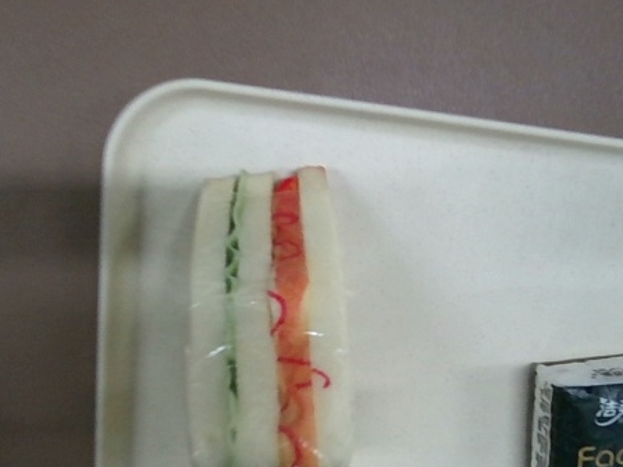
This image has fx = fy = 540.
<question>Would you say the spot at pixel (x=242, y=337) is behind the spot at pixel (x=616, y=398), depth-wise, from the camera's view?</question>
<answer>No.</answer>
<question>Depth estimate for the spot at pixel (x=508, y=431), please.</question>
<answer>24.2 cm.</answer>
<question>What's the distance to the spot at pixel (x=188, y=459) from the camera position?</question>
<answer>23.2 cm.</answer>
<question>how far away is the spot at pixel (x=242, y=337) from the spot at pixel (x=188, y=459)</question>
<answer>11.6 cm.</answer>
